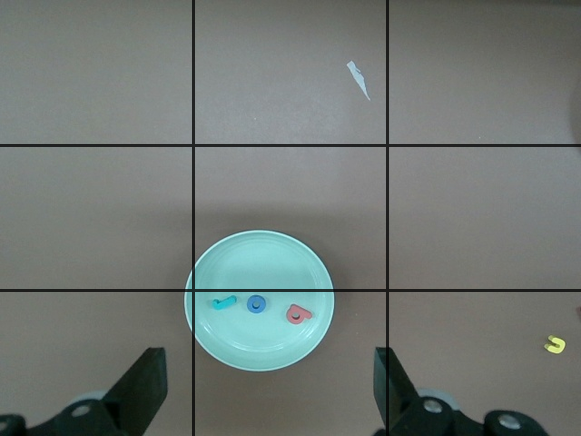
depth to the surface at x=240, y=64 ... 438 millimetres.
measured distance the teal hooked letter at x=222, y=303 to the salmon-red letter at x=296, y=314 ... 103 millimetres.
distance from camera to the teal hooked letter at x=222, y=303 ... 478 millimetres.
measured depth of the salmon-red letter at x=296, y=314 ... 492 millimetres.
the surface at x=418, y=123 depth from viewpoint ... 463 millimetres.
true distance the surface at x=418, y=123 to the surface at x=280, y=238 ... 238 millimetres.
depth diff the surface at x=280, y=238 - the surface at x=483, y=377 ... -73 millimetres.
